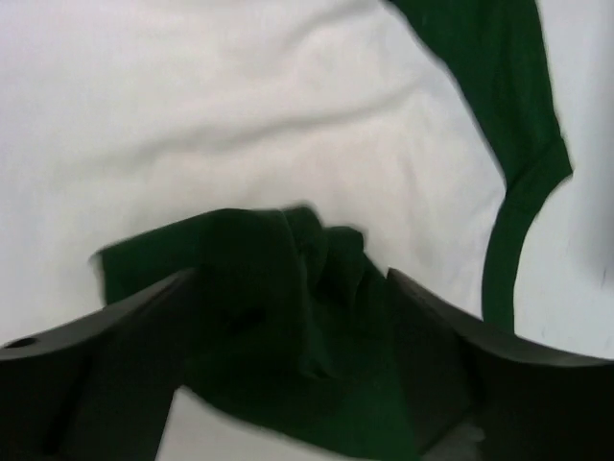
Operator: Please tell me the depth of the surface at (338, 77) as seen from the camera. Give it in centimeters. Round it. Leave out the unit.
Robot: 23
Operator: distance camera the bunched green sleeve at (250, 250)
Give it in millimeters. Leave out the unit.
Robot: 186
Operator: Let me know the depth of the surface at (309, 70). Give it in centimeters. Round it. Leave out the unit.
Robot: 23
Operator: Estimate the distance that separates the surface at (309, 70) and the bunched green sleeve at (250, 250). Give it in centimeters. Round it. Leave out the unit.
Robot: 12
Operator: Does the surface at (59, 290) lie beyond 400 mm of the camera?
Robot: No
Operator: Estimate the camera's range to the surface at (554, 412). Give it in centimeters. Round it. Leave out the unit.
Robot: 5
